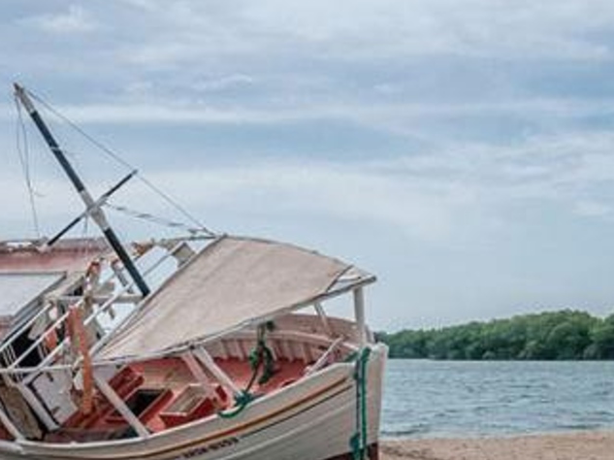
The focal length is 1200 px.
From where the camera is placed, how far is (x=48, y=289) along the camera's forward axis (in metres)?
15.0

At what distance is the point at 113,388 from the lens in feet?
49.8

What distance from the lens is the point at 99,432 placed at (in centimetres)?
1378

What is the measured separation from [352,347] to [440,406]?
103 ft

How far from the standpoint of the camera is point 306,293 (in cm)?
1165

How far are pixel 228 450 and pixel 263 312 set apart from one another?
1.62m

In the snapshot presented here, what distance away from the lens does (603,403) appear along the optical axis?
43.8 m

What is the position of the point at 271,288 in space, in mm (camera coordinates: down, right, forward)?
(593, -363, 12118)

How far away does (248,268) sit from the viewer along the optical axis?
1283 centimetres

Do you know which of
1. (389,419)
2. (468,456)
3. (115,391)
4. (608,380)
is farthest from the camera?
(608,380)

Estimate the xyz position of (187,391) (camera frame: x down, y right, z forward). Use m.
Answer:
(1.98, -1.46, 14.63)

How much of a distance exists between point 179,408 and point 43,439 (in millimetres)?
1710

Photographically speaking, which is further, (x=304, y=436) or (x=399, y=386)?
(x=399, y=386)

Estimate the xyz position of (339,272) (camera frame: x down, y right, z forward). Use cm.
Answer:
(41, 32, 1180)

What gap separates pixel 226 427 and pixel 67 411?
326 centimetres

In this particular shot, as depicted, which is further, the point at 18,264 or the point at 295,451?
the point at 18,264

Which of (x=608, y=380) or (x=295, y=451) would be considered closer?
(x=295, y=451)

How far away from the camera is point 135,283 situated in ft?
49.0

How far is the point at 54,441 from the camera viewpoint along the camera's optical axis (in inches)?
554

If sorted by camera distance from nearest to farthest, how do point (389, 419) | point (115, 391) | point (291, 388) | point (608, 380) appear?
point (291, 388)
point (115, 391)
point (389, 419)
point (608, 380)

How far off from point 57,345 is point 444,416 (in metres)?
24.4

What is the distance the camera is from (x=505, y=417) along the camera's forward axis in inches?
1433

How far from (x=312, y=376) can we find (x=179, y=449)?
1821 millimetres
